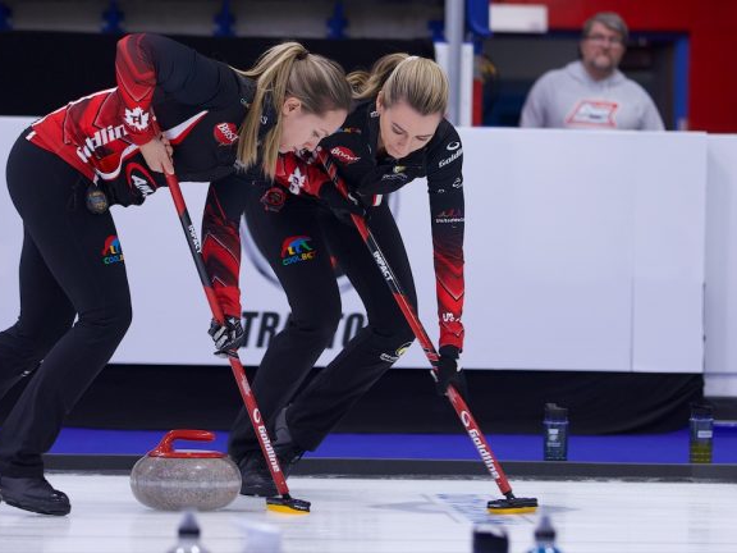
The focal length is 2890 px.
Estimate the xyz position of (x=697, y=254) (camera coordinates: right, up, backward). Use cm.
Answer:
(126, 9, -1105)

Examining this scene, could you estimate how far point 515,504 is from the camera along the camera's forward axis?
25.2ft

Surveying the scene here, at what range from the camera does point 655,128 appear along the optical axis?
44.2ft

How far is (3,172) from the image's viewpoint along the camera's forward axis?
10.6m

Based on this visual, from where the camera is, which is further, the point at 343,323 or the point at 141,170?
the point at 343,323

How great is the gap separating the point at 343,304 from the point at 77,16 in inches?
212

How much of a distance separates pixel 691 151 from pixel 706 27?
10779mm

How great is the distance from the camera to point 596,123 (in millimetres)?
13296

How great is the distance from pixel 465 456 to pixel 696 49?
12.3 metres

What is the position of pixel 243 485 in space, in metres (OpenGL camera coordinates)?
(-0.35, -0.59, -8.08)

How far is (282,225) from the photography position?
8030mm

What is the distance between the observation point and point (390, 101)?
736 centimetres

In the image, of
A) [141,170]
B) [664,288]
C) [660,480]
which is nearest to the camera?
[141,170]

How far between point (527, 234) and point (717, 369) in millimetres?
1005

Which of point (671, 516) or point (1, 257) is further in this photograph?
point (1, 257)

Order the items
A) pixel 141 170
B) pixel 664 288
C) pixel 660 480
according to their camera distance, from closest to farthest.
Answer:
pixel 141 170 < pixel 660 480 < pixel 664 288

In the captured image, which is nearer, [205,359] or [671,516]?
[671,516]

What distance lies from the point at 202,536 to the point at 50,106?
276 inches

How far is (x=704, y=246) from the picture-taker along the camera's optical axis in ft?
36.5

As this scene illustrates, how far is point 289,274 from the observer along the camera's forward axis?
802 centimetres

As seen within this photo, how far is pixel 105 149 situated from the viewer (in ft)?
23.2

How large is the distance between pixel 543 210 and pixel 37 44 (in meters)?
3.48

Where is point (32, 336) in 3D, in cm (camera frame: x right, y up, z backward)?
(-86, -15, -737)
